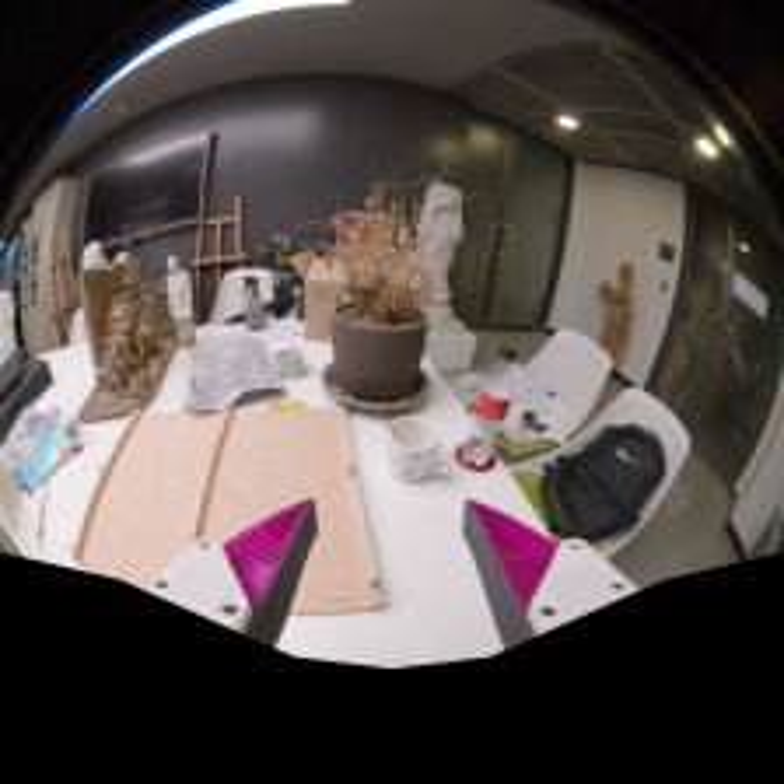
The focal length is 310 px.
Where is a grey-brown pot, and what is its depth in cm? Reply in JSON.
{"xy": [372, 362], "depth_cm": 64.4}
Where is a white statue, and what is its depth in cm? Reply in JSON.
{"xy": [176, 281], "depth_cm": 189.7}
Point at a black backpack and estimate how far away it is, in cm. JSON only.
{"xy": [600, 491], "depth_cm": 73.8}
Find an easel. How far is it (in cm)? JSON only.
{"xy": [239, 257], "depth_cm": 208.2}
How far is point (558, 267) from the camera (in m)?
3.361
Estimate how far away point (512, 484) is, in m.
0.545
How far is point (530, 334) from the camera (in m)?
3.739
